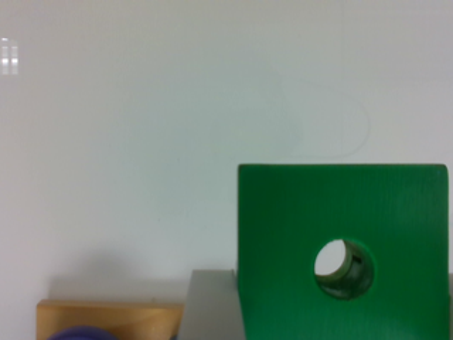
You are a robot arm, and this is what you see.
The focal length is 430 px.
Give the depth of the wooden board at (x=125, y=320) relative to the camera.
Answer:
Approx. 35.2 cm
